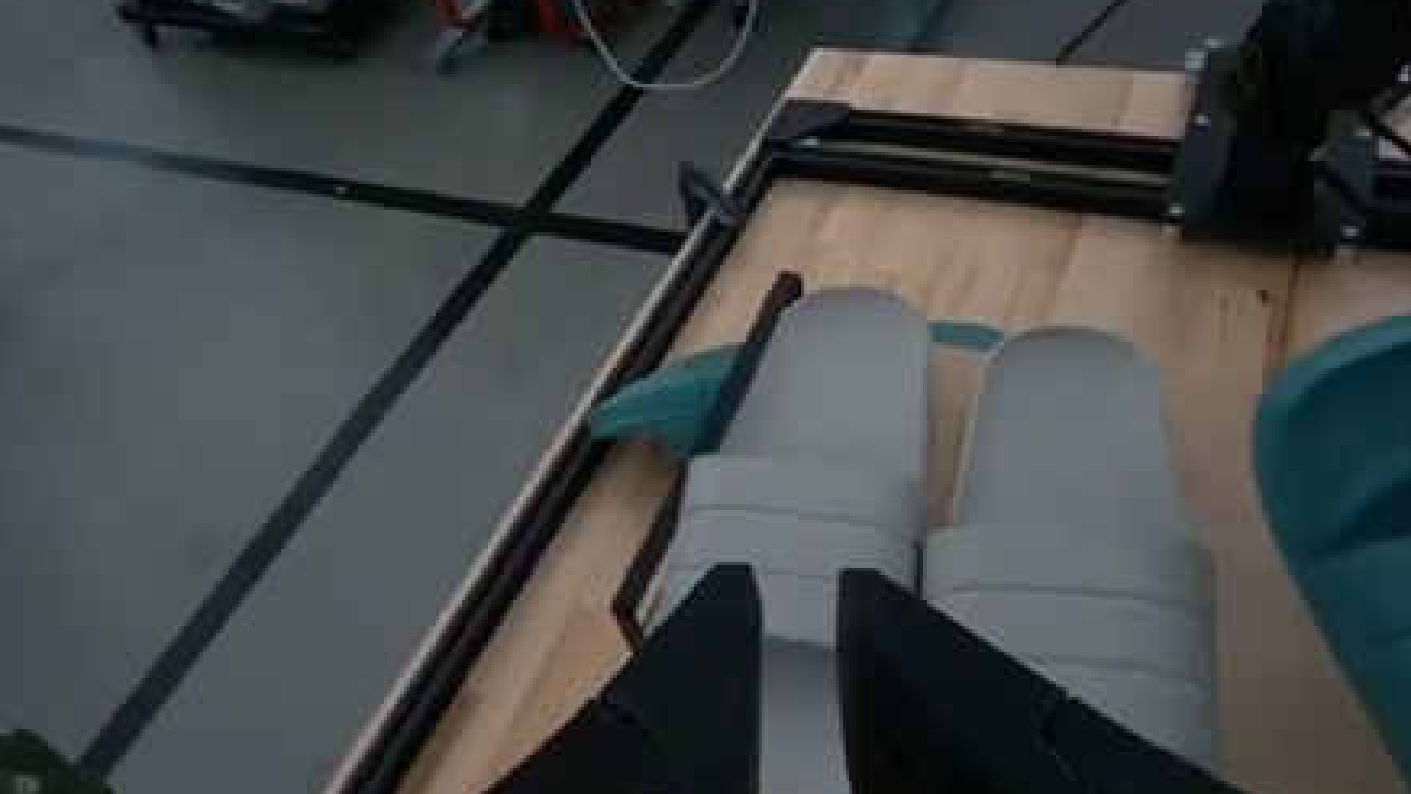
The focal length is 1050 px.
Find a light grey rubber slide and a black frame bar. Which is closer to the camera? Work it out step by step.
Light grey rubber slide: at (805, 495), depth ≈ 40.0 cm
Black frame bar: at (1041, 169), depth ≈ 79.3 cm
Compare the depths: 40.0 < 79.3
Closer: light grey rubber slide
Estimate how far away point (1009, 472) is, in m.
0.424
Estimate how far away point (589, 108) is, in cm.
268.8
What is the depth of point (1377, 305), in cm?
66.1
